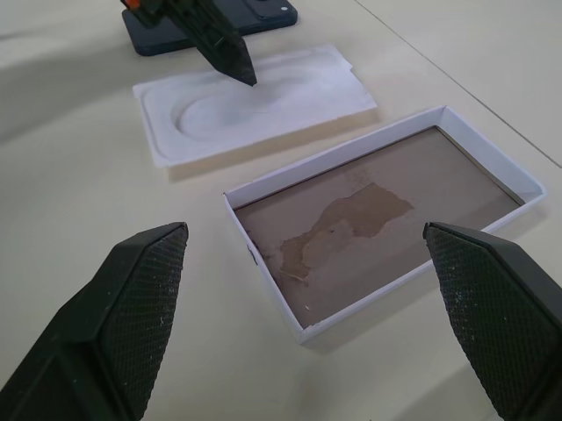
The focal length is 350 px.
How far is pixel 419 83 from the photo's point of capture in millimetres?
302

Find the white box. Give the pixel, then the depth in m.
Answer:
(377, 229), 0.217 m

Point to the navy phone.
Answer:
[162, 37]

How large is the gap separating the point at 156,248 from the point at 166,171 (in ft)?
0.570

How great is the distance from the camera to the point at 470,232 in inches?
3.36

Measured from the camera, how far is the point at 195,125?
0.266 metres

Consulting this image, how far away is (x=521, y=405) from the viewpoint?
6.3 centimetres

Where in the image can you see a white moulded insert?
(255, 101)

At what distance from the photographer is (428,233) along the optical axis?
103 mm

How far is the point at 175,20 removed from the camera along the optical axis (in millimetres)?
234

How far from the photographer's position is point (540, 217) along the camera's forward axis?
0.227 meters

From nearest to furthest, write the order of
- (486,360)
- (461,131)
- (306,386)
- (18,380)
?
(18,380) < (486,360) < (306,386) < (461,131)

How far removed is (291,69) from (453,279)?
0.261m

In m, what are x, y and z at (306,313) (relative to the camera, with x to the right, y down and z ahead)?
(0.016, 0.055, 0.185)

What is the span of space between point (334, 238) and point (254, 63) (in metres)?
0.184

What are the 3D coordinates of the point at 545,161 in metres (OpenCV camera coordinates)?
(0.198, -0.036, 0.252)

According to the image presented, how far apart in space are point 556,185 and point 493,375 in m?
0.235

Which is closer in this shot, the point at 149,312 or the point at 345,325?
the point at 149,312

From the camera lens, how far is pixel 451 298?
0.087m

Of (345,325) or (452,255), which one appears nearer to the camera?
(452,255)
